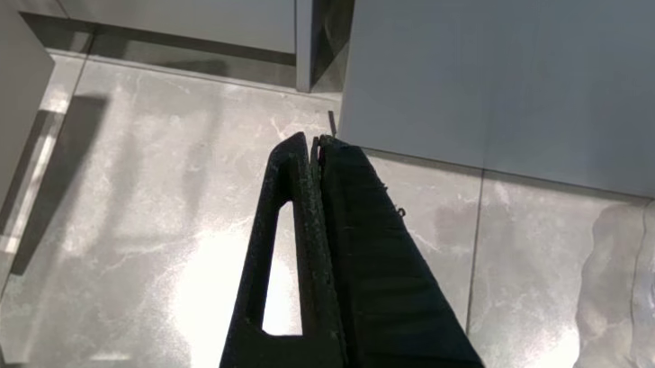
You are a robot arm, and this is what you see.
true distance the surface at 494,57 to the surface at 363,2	13.4 cm
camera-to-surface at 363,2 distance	50.0 cm
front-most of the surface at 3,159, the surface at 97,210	the surface at 3,159
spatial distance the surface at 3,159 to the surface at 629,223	78.7 cm
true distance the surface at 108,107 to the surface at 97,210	15.4 cm
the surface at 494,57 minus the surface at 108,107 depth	-26.6 cm
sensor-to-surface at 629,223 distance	78.8 cm
